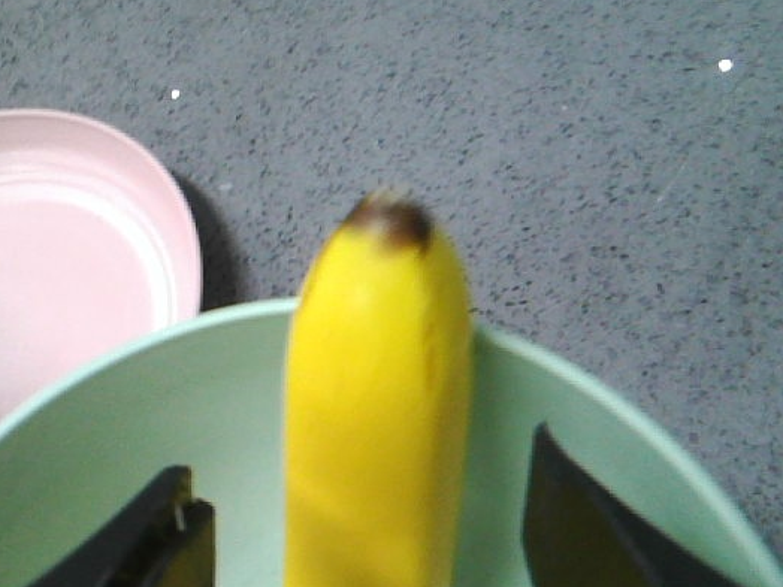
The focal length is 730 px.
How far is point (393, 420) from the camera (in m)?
0.139
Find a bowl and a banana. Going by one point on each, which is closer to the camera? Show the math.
Bowl: at (57, 466), depth ≈ 18.6 cm
Banana: at (377, 421), depth ≈ 13.9 cm
Depths: 13.9 < 18.6
Closer: banana
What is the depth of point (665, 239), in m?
0.281
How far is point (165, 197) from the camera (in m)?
0.289
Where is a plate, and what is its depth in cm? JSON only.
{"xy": [12, 257], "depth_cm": 31.1}
